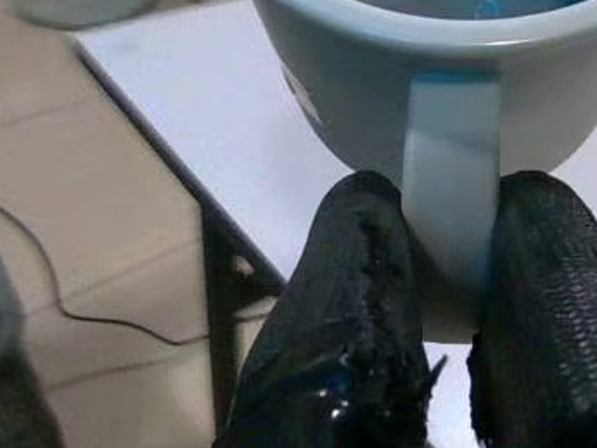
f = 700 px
From the viewpoint of this photo, the spot at pixel (423, 168) is 3 inches away.
As far as I can tell, the spot at pixel (525, 249) is 3 inches from the camera.
The z-distance from the camera to the spot at pixel (490, 210) is 3 inches.
In camera coordinates, the spot at pixel (490, 149) has a depth of 3 inches.
The spot at pixel (561, 199) is at a depth of 3 inches.
